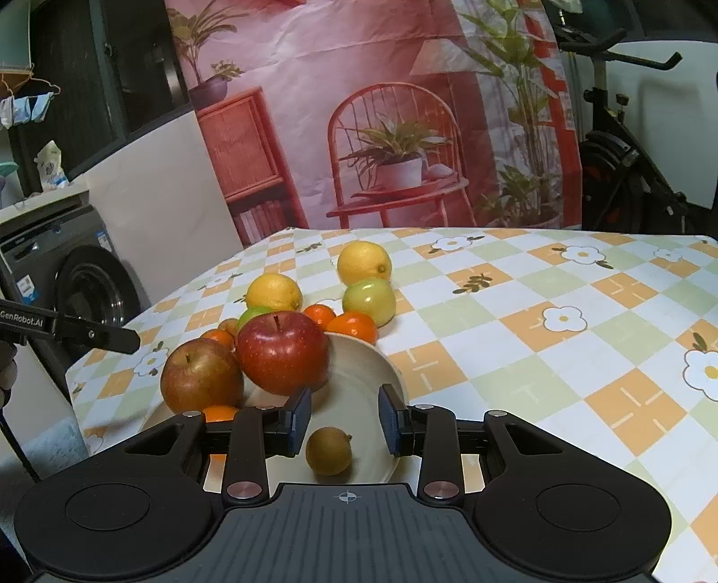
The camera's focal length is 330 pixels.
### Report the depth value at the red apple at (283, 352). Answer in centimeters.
21 centimeters.

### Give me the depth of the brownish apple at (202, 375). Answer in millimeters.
211 millimeters.

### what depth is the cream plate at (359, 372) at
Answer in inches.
9 inches.

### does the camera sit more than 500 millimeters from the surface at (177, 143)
Yes.

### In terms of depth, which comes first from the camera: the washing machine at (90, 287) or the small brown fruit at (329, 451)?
The small brown fruit.

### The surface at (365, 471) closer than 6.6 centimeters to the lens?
No.

